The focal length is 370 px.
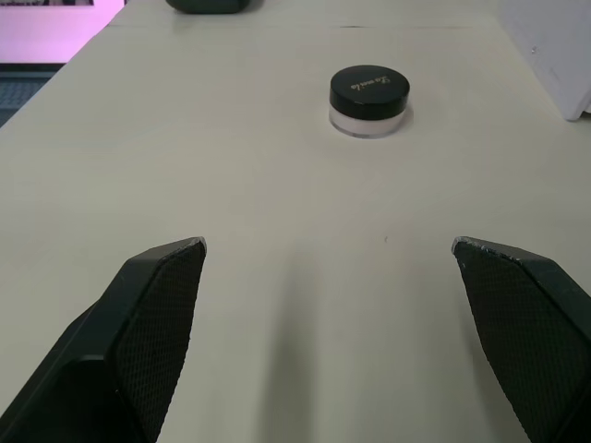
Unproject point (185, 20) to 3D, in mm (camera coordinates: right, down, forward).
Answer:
(-125, -223, 401)

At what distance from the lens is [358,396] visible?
132 millimetres

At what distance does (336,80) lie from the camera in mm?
248

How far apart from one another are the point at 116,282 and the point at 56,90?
32.2 centimetres

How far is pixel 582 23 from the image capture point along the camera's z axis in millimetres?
240

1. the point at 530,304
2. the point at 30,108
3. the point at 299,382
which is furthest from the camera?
the point at 30,108

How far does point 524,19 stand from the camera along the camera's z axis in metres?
0.317

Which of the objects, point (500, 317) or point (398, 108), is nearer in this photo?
point (500, 317)

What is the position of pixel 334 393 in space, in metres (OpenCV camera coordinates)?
(0.014, 0.065, 0.134)

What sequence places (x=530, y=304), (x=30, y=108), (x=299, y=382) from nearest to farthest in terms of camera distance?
(x=530, y=304) < (x=299, y=382) < (x=30, y=108)

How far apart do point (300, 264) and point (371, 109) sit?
119 millimetres

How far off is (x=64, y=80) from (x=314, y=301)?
315 millimetres

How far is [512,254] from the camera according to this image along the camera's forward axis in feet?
0.259

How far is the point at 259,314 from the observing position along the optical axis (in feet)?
0.510

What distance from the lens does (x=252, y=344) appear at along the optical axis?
0.146 metres

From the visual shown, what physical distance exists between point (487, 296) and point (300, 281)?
0.306 ft

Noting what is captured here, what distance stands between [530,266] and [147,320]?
0.245 feet

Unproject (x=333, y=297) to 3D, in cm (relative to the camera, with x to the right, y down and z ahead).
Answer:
(1.7, 3.4, 16.0)

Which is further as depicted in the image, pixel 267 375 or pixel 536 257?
pixel 267 375

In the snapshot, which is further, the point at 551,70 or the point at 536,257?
the point at 551,70

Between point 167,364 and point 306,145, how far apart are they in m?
0.186

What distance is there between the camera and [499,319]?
79mm

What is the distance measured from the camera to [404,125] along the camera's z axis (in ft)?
0.821
